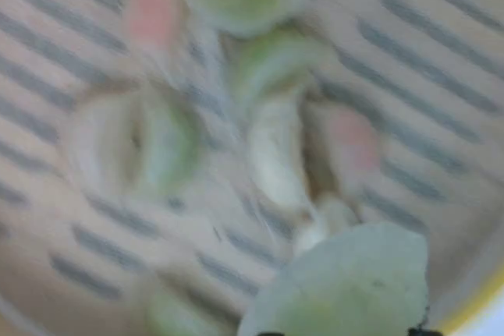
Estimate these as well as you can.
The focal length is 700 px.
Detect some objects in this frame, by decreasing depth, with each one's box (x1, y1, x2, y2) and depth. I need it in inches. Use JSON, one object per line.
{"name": "pink dumpling", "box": [318, 108, 381, 192], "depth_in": 9.8}
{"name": "white dumpling", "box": [247, 90, 311, 214], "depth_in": 9.8}
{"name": "white dumpling", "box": [293, 193, 360, 257], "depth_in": 9.7}

